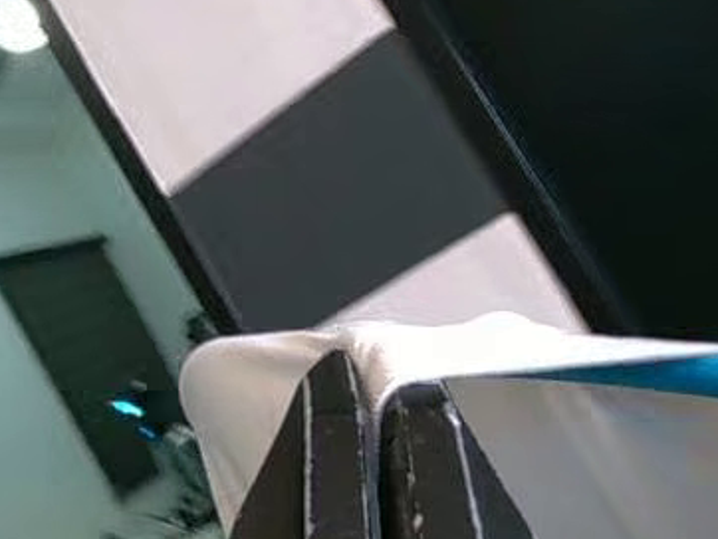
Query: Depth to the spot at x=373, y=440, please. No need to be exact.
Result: 9 centimeters.
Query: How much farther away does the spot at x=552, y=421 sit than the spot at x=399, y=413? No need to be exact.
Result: 3 centimeters.
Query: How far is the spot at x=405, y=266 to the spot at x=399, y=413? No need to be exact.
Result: 79 centimeters.
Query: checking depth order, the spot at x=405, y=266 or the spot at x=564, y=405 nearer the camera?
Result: The spot at x=564, y=405.
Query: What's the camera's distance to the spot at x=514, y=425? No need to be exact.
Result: 12 centimeters.
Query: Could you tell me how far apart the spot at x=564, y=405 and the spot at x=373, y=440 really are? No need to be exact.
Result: 4 centimeters.
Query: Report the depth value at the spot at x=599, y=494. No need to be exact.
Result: 12 centimeters.
